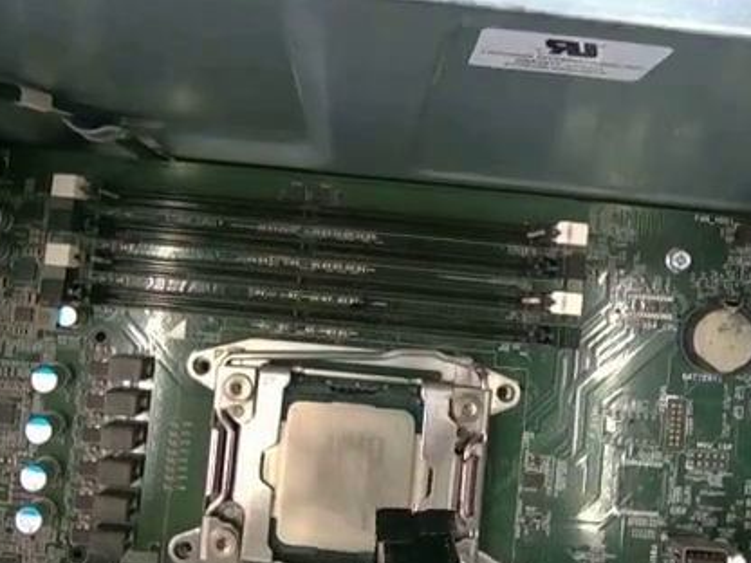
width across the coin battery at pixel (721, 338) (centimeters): 2
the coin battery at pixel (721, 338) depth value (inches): 9
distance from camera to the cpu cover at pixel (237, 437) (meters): 0.21
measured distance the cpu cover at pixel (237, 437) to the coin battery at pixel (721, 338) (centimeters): 15
